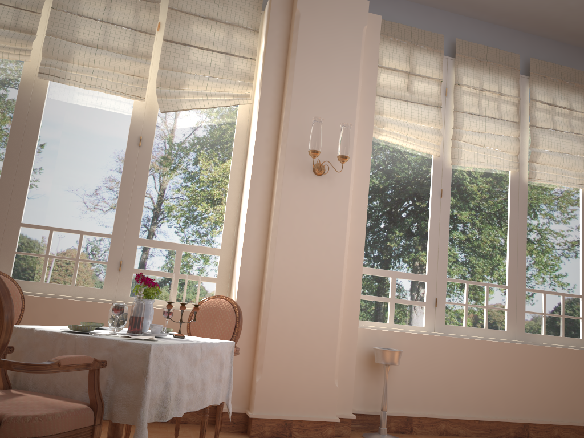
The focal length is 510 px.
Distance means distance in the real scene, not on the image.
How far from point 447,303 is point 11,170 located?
12.2 feet

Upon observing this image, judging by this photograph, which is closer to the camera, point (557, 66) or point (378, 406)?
point (378, 406)

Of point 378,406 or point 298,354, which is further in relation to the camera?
point 378,406

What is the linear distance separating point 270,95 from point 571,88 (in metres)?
3.29

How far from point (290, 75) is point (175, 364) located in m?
2.53

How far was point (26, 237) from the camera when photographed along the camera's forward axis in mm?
3710

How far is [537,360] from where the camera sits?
4.49 metres

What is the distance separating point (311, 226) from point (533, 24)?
340cm

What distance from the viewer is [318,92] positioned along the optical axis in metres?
3.93

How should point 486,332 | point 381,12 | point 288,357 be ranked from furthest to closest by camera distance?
point 381,12 → point 486,332 → point 288,357

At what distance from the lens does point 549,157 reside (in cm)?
494

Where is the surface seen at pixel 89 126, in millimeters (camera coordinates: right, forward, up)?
(-1575, 3940, 766)

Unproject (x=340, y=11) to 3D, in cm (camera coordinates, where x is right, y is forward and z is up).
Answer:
(39, 408, 173)

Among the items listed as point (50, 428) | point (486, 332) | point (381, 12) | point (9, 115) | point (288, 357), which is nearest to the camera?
point (50, 428)

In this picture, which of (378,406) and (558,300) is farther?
(558,300)

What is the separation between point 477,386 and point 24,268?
3.73 m

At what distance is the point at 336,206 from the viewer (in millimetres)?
3830

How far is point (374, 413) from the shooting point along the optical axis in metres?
4.01

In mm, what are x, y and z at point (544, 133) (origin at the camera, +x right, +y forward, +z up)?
(2501, 5000, 909)

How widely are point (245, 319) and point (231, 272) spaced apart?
0.50 metres

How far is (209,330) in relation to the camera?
3313mm

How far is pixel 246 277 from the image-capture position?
3725 mm

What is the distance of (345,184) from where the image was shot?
12.7 ft
